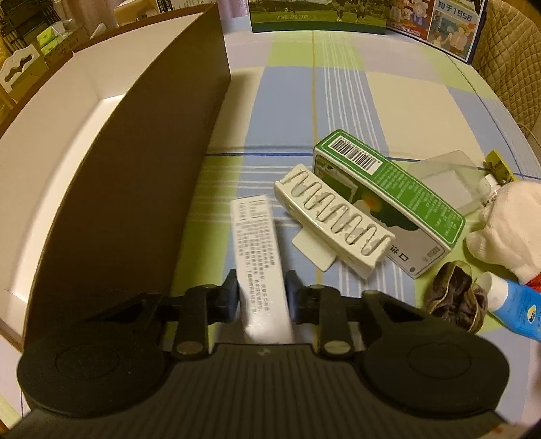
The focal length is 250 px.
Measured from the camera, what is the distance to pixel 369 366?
0.050m

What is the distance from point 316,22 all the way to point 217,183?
408 millimetres

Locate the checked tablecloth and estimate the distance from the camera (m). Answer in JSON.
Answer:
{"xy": [342, 101], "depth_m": 0.250}

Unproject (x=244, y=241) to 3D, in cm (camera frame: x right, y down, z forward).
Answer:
(-1.1, 1.5, 13.8)

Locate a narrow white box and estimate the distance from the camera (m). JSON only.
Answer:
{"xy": [259, 250], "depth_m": 0.135}

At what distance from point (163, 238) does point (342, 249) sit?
0.109 meters

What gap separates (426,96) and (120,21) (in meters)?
0.577

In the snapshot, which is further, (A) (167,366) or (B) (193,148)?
(B) (193,148)

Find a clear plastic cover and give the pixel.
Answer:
(443, 178)

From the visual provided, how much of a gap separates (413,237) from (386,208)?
0.074 feet

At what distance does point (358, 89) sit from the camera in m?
0.260

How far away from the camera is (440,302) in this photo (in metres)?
0.105

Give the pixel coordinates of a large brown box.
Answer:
(142,188)

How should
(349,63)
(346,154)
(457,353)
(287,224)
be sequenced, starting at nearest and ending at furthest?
(457,353), (346,154), (287,224), (349,63)

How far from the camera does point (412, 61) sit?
300 millimetres

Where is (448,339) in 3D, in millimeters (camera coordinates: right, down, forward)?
(54, 37, 52)

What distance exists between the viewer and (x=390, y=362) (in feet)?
0.163

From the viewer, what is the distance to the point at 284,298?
0.119 metres

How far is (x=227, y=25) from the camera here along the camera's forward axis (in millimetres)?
419

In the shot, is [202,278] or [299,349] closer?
[299,349]

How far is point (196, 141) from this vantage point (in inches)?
7.88
